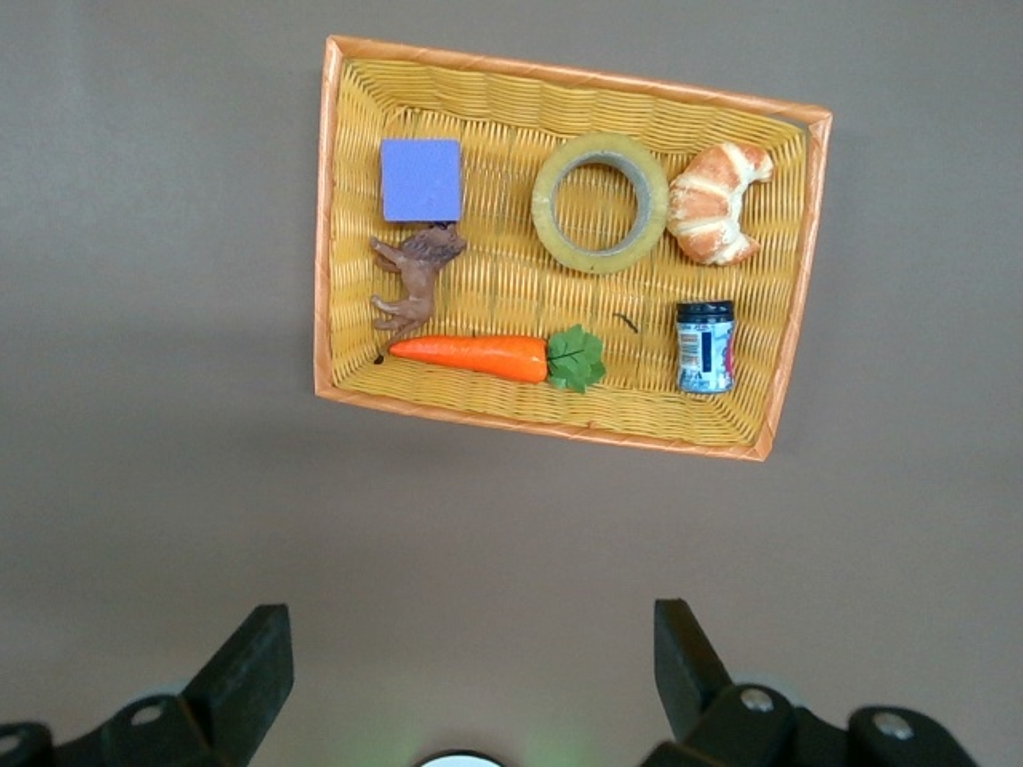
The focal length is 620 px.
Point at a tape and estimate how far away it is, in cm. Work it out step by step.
Pixel: (616, 151)
Edges: (600, 133), (600, 274)
Size in the image = 274 - 133 = 141 px
Actual size ≈ 10.9 cm
Distance = focal length · actual size / size in the image = 620 · 10.9 / 141 = 47.9 cm
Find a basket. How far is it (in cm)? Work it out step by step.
Pixel: (509, 111)
Edges: (318, 217), (805, 286)
Size in the image = √((805 - 318)² + (286 - 217)²) = 492 px
Actual size ≈ 39.0 cm
Distance = focal length · actual size / size in the image = 620 · 39.0 / 492 = 49.1 cm
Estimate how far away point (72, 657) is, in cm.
63.3
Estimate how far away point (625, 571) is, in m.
0.61
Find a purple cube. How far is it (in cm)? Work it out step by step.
Pixel: (421, 168)
Edges: (421, 139), (421, 221)
Size in the image = 221 - 139 = 82 px
Actual size ≈ 6.0 cm
Distance = focal length · actual size / size in the image = 620 · 6.0 / 82 = 45.4 cm
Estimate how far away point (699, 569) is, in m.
0.61
